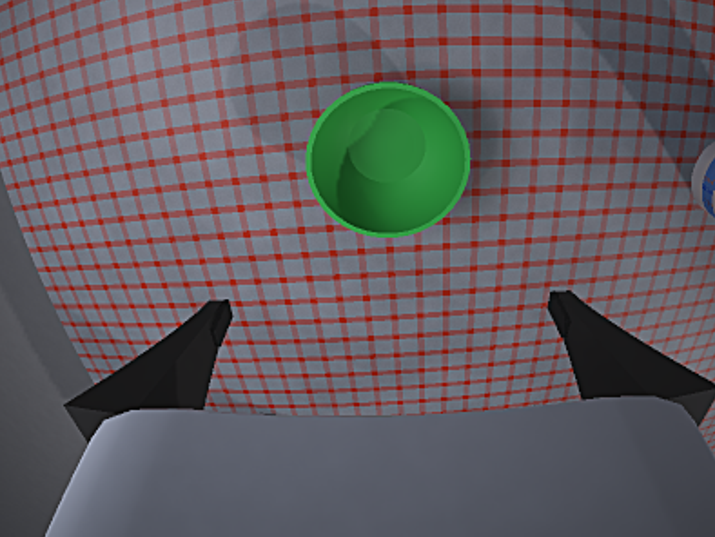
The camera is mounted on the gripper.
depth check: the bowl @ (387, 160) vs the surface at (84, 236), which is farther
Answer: surface at (84, 236)
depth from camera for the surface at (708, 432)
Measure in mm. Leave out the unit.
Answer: 449
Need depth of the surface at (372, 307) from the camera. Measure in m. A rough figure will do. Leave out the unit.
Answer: 0.34
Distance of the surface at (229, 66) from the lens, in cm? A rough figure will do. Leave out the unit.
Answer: 25
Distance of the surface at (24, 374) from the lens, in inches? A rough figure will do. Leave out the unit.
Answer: 62
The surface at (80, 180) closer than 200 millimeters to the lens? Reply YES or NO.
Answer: NO.
